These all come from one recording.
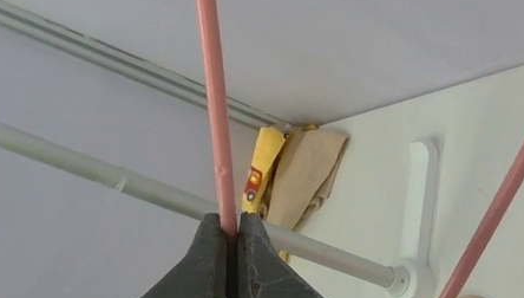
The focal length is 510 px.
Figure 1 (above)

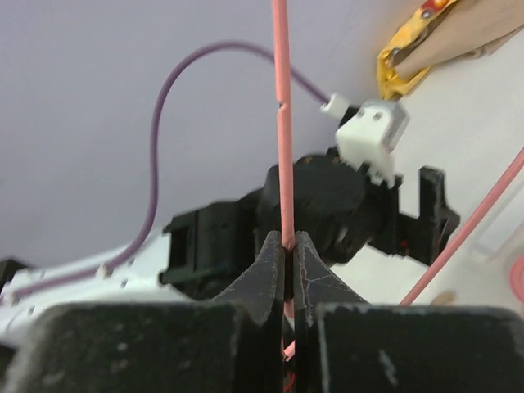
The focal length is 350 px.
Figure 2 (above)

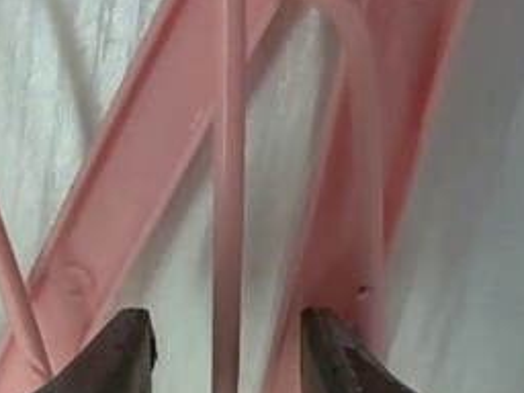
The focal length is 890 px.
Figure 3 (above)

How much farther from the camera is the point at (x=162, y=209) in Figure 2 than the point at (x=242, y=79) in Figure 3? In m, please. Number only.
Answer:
0.594
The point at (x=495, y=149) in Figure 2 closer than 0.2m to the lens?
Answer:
no
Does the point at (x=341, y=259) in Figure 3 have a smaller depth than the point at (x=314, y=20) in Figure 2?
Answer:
yes
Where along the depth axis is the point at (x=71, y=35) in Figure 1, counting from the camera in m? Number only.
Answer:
0.835
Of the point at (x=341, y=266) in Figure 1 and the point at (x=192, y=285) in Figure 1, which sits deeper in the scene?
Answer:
point at (x=341, y=266) in Figure 1
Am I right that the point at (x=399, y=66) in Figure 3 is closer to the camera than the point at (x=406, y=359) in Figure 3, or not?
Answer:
yes
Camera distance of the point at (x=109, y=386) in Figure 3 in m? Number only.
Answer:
0.104
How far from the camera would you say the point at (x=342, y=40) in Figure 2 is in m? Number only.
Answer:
0.681
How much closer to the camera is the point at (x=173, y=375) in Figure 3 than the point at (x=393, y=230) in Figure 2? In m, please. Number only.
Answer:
0.153
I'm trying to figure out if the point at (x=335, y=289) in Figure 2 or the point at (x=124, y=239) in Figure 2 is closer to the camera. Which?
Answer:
point at (x=335, y=289) in Figure 2
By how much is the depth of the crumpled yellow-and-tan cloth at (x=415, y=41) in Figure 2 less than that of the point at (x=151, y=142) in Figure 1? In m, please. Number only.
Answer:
0.229
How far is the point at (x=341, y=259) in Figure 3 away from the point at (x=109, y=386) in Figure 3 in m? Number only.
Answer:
0.055
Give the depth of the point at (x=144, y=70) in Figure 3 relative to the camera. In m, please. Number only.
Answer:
0.146
